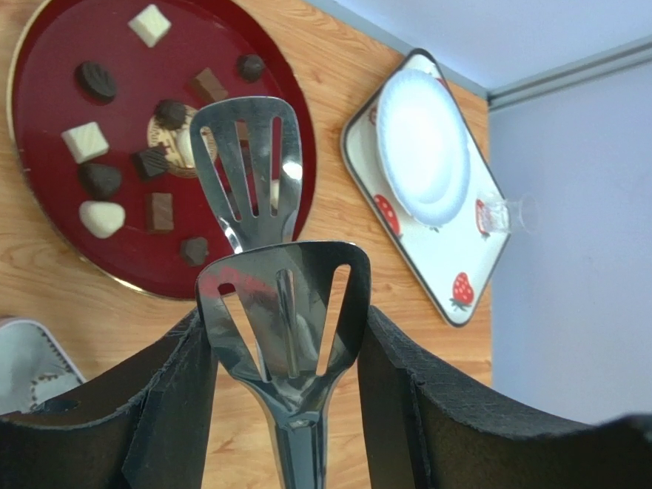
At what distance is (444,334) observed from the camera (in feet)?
2.35

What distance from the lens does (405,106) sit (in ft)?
2.11

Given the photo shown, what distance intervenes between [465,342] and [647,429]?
75.8 centimetres

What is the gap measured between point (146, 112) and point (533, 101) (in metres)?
0.70

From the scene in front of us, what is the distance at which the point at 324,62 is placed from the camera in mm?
593

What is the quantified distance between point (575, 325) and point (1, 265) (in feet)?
2.58

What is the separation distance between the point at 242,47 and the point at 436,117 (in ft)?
1.00

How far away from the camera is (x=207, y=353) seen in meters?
0.12

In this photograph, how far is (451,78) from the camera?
813 mm

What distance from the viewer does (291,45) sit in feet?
1.83

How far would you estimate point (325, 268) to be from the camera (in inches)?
5.07

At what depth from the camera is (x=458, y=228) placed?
0.76 meters

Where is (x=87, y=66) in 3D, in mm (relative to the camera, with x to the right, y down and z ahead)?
(-194, -144, 378)

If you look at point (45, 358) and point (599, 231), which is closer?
point (45, 358)

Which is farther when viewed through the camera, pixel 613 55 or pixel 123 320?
pixel 613 55

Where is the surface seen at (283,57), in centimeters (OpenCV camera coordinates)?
(-4.6, -19.9, 51.2)

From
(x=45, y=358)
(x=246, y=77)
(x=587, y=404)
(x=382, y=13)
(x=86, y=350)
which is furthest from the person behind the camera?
(x=587, y=404)

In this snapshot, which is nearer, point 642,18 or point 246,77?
point 246,77

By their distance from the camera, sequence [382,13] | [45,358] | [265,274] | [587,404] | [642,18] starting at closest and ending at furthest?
1. [265,274]
2. [45,358]
3. [382,13]
4. [642,18]
5. [587,404]

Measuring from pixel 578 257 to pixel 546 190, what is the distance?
0.13 metres

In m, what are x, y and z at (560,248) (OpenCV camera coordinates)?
(0.382, 0.008, 0.812)

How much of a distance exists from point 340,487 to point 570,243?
534 millimetres

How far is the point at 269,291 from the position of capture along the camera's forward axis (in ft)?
0.42
